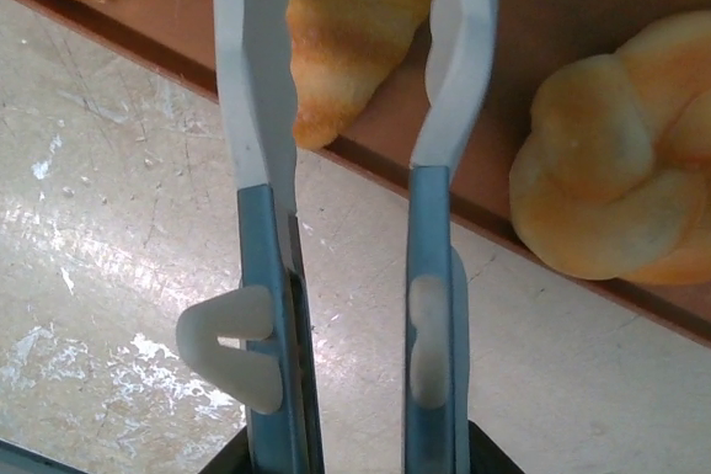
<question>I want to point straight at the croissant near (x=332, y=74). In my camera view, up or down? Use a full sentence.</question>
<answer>As shown by the wrist cam, the gripper reaches the croissant near (x=332, y=74) in aim by moving up.</answer>
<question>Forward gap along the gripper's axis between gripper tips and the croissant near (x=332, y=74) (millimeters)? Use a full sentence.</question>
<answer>The forward distance from the fingertips along the gripper's pointing direction to the croissant near (x=332, y=74) is 111 mm.</answer>
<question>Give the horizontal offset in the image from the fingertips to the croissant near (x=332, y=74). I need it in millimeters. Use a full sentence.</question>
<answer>Seen from the wrist camera, the croissant near (x=332, y=74) is offset from the fingertips by 10 mm to the left.</answer>
